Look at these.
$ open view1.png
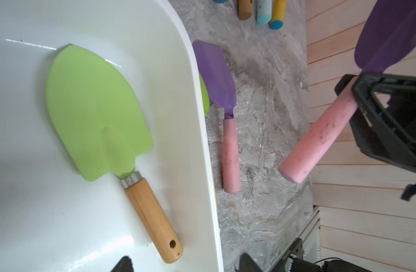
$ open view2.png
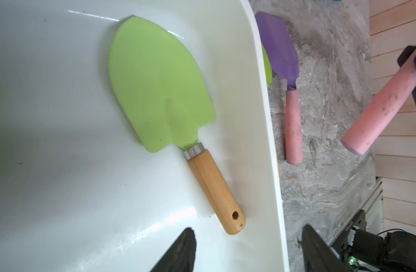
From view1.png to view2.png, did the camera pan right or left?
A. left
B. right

A

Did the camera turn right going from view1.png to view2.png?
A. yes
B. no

B

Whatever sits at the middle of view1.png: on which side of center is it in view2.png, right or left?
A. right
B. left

A

